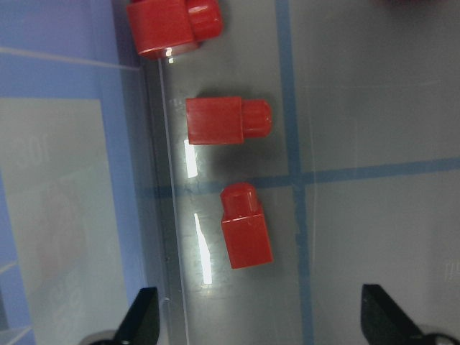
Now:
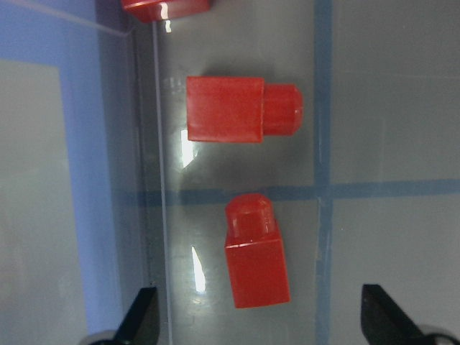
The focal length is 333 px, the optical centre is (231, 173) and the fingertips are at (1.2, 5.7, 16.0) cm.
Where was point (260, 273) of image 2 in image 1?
[248, 241]
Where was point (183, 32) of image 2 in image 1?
[181, 65]
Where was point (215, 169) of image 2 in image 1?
[211, 166]
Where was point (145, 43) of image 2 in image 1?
[153, 74]
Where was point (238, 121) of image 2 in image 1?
[224, 128]
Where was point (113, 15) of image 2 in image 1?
[129, 56]
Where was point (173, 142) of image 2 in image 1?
[178, 147]
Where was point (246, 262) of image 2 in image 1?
[238, 233]
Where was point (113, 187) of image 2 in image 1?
[136, 183]
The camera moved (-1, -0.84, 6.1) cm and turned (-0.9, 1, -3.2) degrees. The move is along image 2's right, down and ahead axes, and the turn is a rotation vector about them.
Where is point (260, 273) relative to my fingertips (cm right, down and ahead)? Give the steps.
Same point in image 1: (248, 241)
Lens distortion: small
Corrected for the turn = (248, 241) rotated by (0.9, -1, 3.2) degrees = (238, 236)
Parallax in y = 236 - 273 = -37 px
Pixels from centre = 236 - 173 = 63 px
Depth = (focal length * move down - pixels from centre * move ahead) / parallax = (333 * (-0.84) - 63 * 6.1) / (-37) = (-279.72 - 384.3) / (-37) = -664.02 / (-37) = 17.9 cm
Right of the camera = (x - centre x) * depth / focal length = (260 - 231) * 17.9 / 333 = 1.6 cm
Down from the camera = (y - centre y) * depth / focal length = (273 - 173) * 17.9 / 333 = 5.4 cm
From the fingertips = (right, down, depth) - fingertips = (1.6, 5.4, 17.9) - (1.2, 5.7, 16.0) = (0.4, -0.3, 1.9) cm
Between the fingers? no
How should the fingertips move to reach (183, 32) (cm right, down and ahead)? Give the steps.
Same point in image 1: (181, 65)
Lens distortion: small
Corrected for the turn = (181, 65) rotated by (0.9, -1, 3.2) degrees = (181, 56)
Parallax in y = 56 - 32 = 24 px
Pixels from centre = 56 - 173 = -117 px
Depth = (focal length * move down - pixels from centre * move ahead) / parallax = (333 * (-0.84) - (-117) * 6.1) / 24 = (-279.72 - (-713.7)) / 24 = 433.98 / 24 = 18.1 cm
Right of the camera = (x - centre x) * depth / focal length = (183 - 231) * 18.1 / 333 = -2.6 cm
Down from the camera = (y - centre y) * depth / focal length = (32 - 173) * 18.1 / 333 = -7.7 cm
From the fingertips = (right, down, depth) - fingertips = (-2.6, -7.7, 18.1) - (1.2, 5.7, 16.0) = (-3.8, -13.4, 2.1) cm
Between the fingers? no
